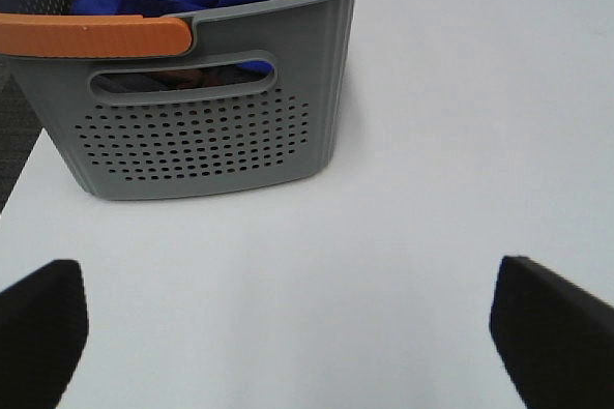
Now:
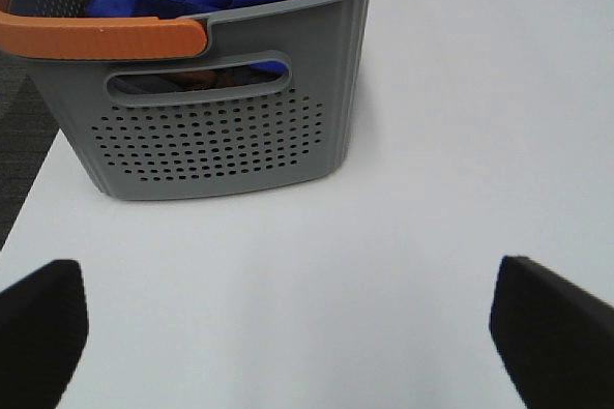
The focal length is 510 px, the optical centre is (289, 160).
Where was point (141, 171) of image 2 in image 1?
[126, 170]
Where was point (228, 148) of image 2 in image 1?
[214, 148]
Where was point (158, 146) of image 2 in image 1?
[143, 145]
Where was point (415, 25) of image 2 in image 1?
[401, 25]
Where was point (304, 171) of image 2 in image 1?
[291, 170]
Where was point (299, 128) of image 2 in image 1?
[285, 128]
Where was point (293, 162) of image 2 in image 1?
[279, 161]
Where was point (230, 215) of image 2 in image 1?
[216, 215]
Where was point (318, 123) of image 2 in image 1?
[304, 123]
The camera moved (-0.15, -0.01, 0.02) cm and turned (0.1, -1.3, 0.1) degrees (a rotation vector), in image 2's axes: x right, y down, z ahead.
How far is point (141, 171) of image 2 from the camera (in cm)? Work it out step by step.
In image 1: (126, 170)
Lens distortion: small
Corrected for the turn = (126, 170) rotated by (-0.1, 1.3, -0.1) degrees = (139, 171)
Shift in x = 139 - 141 = -2 px, too small to triangulate
Estimated depth: about 40.9 cm
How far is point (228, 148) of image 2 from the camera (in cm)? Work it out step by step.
In image 1: (214, 148)
Lens distortion: small
Corrected for the turn = (214, 148) rotated by (-0.1, 1.3, -0.1) degrees = (226, 149)
Shift in x = 226 - 228 = -2 px, too small to triangulate
Estimated depth: about 39.9 cm
